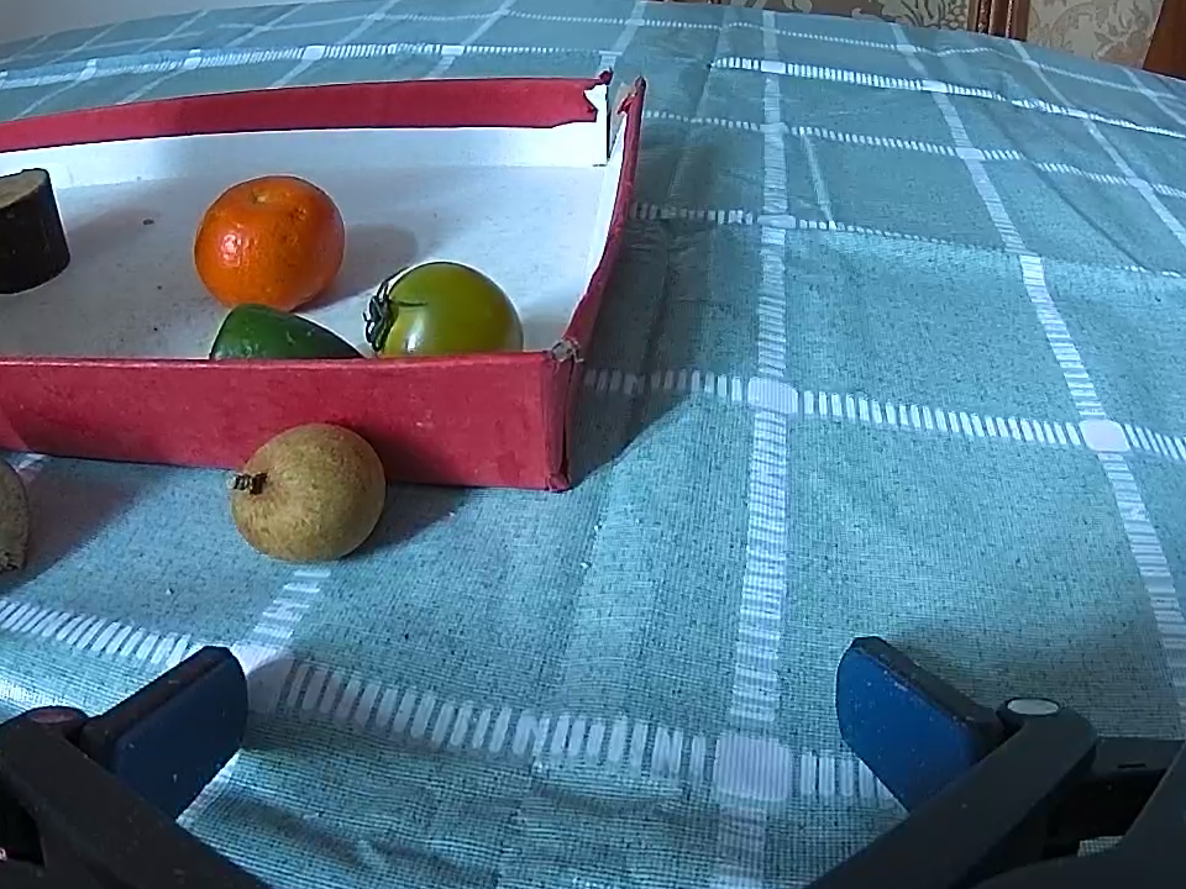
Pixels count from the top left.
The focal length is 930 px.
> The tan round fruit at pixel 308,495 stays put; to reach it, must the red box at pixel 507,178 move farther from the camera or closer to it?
closer
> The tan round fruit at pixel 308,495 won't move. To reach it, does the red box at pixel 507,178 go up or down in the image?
down
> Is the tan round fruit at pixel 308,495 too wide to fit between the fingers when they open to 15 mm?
yes
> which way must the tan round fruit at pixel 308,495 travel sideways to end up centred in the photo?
right
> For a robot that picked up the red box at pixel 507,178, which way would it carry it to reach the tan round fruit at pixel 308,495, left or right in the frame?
left
